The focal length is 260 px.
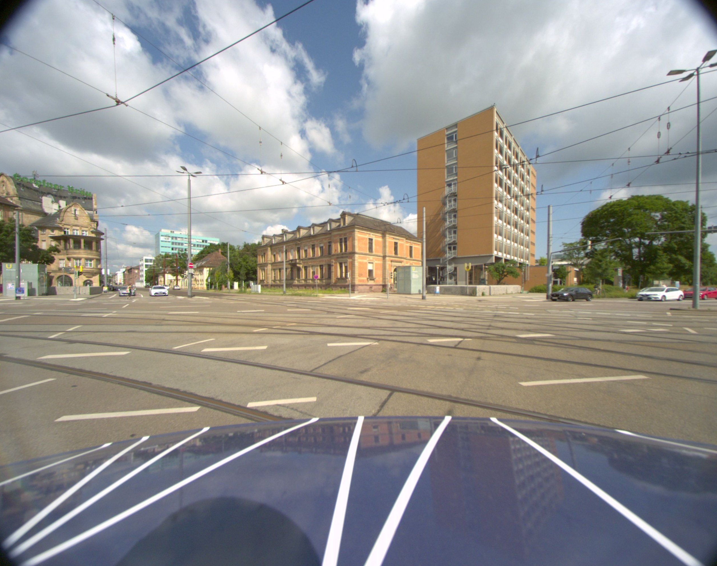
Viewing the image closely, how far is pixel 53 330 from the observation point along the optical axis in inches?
377

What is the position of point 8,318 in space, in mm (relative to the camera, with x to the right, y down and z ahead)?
(-17459, 1787, 13001)

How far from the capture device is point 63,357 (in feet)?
20.0

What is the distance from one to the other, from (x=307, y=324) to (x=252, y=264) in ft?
228

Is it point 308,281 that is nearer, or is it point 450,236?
point 308,281

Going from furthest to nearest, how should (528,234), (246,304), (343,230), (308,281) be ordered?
(528,234)
(308,281)
(343,230)
(246,304)

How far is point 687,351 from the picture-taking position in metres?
6.76

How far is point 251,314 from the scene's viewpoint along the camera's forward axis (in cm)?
1436

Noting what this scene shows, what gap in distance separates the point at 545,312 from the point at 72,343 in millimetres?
21122

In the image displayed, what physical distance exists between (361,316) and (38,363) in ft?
32.4

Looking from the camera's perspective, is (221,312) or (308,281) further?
(308,281)

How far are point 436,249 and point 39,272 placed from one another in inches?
2610

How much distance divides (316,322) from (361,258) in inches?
1244

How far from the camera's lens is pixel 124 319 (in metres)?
12.4

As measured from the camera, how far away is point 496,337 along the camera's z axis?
8.49 m

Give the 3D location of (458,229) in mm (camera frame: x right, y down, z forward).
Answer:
(22496, -11983, 57816)

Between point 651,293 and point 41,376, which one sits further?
point 651,293

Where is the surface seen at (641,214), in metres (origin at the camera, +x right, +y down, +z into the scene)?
(55.26, -13.30, 49.94)

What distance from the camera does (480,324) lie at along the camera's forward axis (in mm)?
11272

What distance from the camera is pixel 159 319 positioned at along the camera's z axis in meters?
12.4

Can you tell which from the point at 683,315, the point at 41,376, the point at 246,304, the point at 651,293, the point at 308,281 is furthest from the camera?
the point at 308,281

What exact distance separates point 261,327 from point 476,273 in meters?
58.3

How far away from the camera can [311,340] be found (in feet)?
25.6
